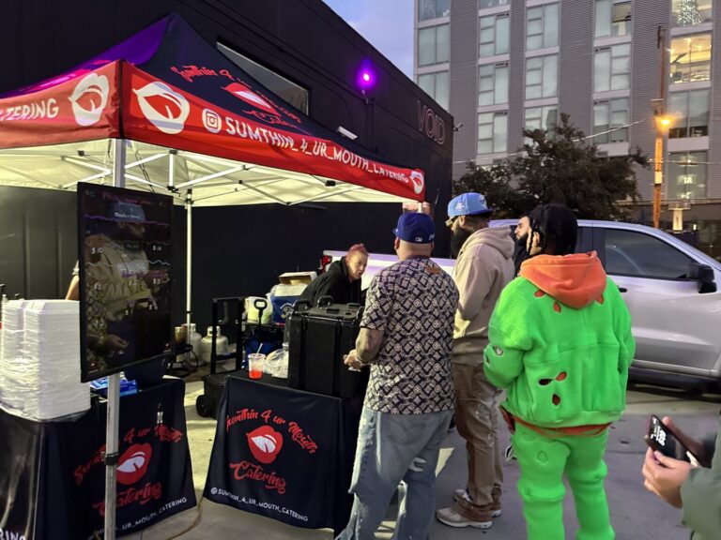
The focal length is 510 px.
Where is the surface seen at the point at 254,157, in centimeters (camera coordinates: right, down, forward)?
(-67, -72, 322)

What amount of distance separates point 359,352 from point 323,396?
1.83 ft

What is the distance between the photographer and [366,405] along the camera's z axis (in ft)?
8.09

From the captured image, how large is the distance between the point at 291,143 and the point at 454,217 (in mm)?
1248

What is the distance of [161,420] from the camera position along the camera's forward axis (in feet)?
9.86

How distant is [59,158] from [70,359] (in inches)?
95.1

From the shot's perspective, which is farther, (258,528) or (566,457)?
(258,528)

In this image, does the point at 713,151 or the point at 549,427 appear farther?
the point at 713,151

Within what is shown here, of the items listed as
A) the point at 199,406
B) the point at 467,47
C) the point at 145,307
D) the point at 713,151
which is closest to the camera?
the point at 145,307

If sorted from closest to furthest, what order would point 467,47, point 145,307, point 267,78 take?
point 145,307, point 267,78, point 467,47

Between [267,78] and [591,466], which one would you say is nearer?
[591,466]

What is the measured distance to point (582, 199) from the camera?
73.3ft

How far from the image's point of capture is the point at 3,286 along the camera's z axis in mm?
3926

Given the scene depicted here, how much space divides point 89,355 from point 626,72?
108 ft

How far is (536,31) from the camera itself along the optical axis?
30.8 m

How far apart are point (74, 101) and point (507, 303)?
7.44 ft

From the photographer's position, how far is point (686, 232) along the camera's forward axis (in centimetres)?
1267

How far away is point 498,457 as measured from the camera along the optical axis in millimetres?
3268

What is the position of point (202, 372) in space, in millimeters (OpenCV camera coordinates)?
(-1992, 1294, 6387)

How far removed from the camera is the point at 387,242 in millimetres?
13727

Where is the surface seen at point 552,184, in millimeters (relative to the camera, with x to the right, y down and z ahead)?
(8723, -3903, 23047)

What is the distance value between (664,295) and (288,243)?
5901 millimetres

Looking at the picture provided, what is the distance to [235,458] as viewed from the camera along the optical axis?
3062 millimetres
